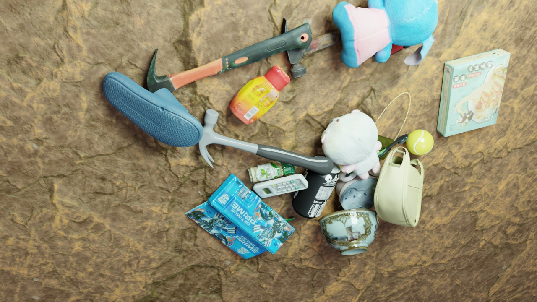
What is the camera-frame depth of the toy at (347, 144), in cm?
90.0
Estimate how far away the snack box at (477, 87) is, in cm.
94.1
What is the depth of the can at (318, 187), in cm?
95.8
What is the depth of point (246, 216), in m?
0.944
